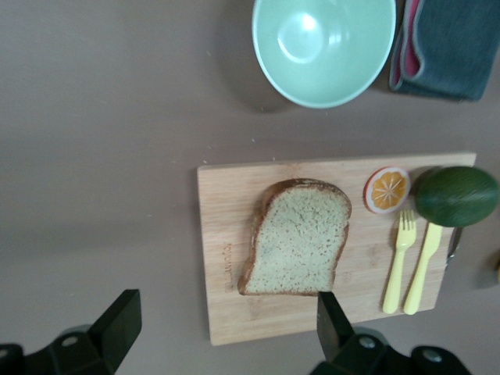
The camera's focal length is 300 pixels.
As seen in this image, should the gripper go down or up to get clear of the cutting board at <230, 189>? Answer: down
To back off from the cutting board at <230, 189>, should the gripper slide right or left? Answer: right
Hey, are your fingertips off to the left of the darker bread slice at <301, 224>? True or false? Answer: true
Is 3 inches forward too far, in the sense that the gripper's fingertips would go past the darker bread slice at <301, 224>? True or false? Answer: false
